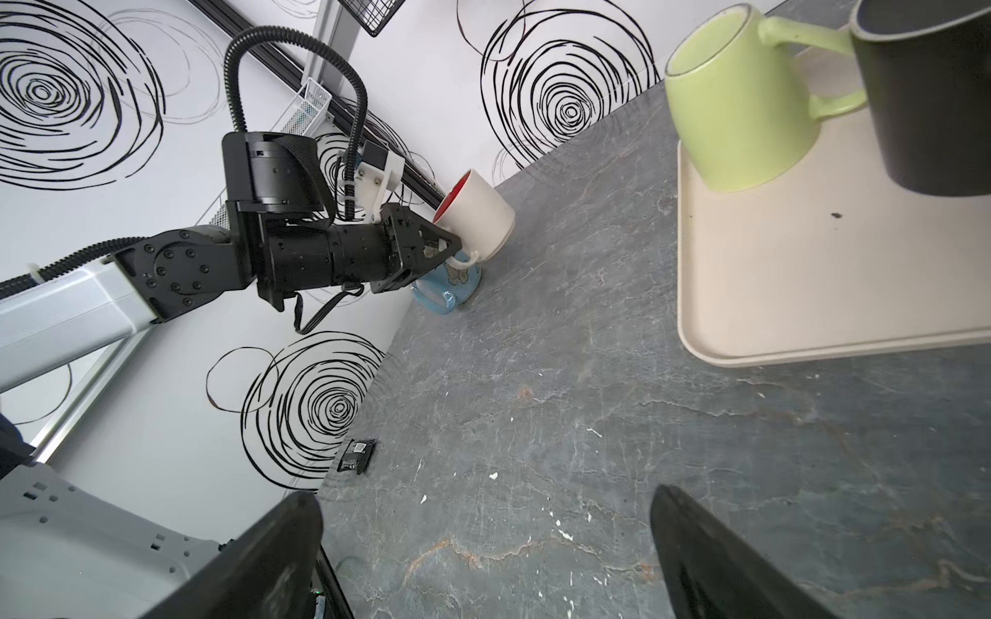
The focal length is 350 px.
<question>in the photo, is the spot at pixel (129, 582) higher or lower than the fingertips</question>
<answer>lower</answer>
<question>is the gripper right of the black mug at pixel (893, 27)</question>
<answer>no</answer>
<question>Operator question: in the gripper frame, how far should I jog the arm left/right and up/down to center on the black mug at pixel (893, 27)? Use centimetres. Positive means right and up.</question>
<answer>+18.2, +12.4</answer>
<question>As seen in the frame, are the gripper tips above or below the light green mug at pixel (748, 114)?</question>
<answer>below</answer>
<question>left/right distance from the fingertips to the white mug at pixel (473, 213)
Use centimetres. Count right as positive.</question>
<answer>-1.8</answer>
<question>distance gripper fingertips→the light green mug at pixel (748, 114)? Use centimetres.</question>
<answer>30.0</answer>
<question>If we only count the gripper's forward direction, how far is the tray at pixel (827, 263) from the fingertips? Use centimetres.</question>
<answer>14.4</answer>
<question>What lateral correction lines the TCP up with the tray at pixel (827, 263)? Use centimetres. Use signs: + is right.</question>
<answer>+21.2</answer>
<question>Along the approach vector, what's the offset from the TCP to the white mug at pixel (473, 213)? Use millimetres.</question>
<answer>351</answer>
